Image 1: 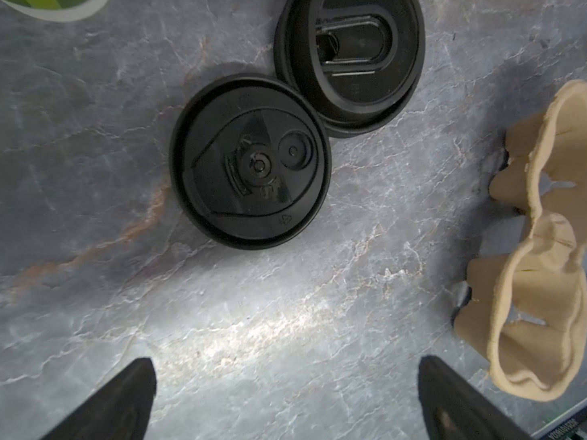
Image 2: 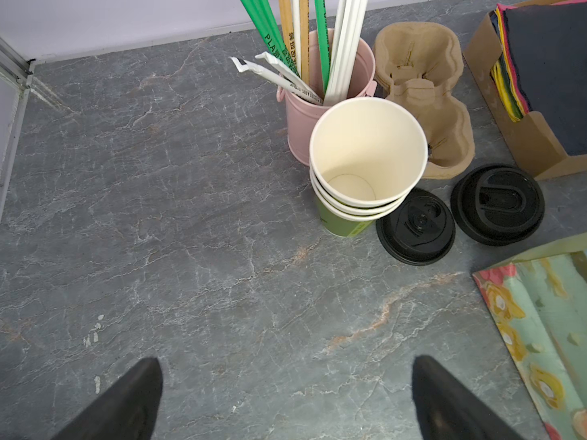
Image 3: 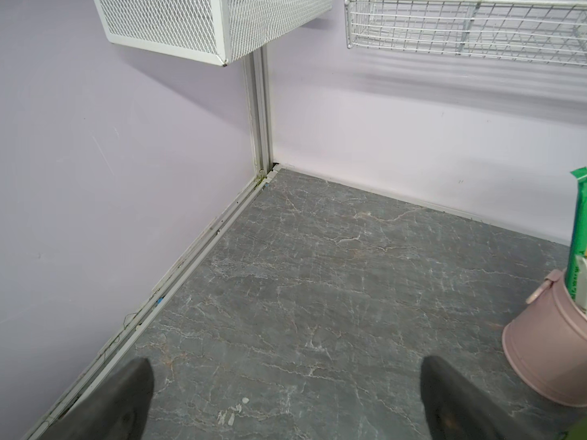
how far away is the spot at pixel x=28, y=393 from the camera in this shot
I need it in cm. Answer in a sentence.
The camera sees the spot at pixel x=28, y=393 at a depth of 30.9 cm.

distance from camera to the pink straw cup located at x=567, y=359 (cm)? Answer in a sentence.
The distance from the camera to the pink straw cup located at x=567, y=359 is 27.3 cm.

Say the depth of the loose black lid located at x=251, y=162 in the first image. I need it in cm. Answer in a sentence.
The loose black lid located at x=251, y=162 in the first image lies at roughly 13.5 cm from the camera.

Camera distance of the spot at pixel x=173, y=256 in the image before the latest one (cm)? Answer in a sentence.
The spot at pixel x=173, y=256 in the image before the latest one lies at roughly 34.2 cm from the camera.

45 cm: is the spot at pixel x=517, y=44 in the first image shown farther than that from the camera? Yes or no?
no

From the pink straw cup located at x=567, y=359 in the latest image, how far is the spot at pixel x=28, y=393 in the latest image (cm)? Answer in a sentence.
The estimated distance from the spot at pixel x=28, y=393 in the latest image to the pink straw cup located at x=567, y=359 in the latest image is 58.4 cm.

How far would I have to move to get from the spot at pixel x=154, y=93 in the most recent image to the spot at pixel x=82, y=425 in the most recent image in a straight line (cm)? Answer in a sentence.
Measured in 3D, the distance from the spot at pixel x=154, y=93 in the most recent image to the spot at pixel x=82, y=425 in the most recent image is 38.7 cm.

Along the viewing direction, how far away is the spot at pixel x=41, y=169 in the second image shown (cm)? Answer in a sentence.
From the lens, the spot at pixel x=41, y=169 in the second image shown is about 38.7 cm away.

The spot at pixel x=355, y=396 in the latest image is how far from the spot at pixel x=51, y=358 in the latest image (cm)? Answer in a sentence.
In the real scene, the spot at pixel x=51, y=358 in the latest image and the spot at pixel x=355, y=396 in the latest image are separated by 37.2 cm, point to point.

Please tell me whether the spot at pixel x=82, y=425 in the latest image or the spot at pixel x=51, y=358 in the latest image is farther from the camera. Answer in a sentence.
Measured from the camera, the farther of the spot at pixel x=82, y=425 in the latest image and the spot at pixel x=51, y=358 in the latest image is the spot at pixel x=51, y=358 in the latest image.

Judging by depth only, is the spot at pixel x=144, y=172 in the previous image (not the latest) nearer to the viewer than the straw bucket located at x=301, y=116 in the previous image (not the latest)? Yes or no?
no

